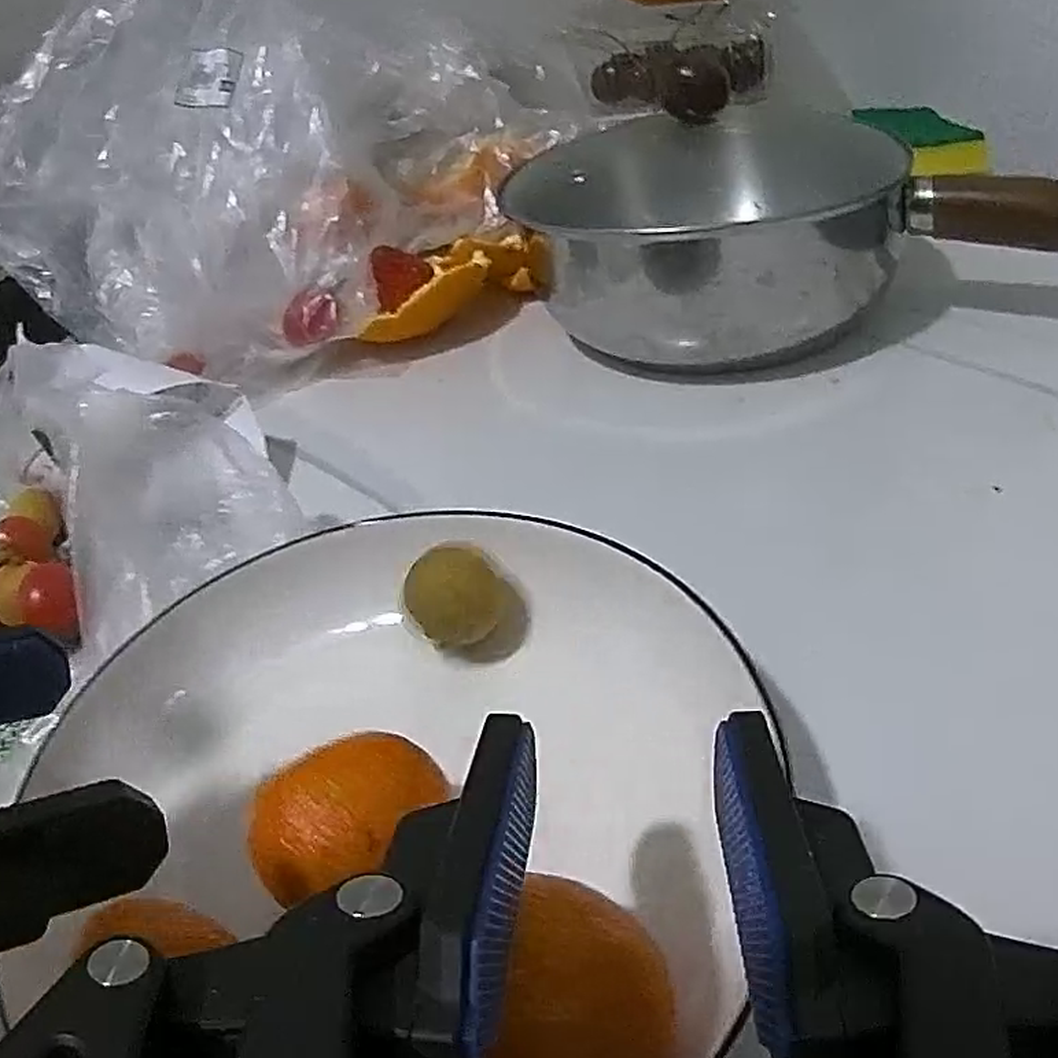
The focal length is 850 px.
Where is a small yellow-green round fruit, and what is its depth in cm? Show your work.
Location: (456, 592)
Edges: (418, 558), (491, 632)
Size in pixels = sqrt((491 - 418)^2 + (632 - 558)^2) = 104 px
Actual size: about 2.5 cm
Depth = focal length * actual size / size in pixels = 850 * 2.5 / 104 = 20.4 cm
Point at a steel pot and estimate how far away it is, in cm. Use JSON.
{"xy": [722, 246], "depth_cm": 26.7}
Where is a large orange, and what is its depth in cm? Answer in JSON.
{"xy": [578, 1057], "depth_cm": 10.1}
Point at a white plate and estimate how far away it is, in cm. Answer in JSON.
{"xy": [295, 648], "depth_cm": 21.3}
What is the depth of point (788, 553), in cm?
23.5
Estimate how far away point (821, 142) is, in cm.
32.2
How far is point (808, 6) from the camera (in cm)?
48.4
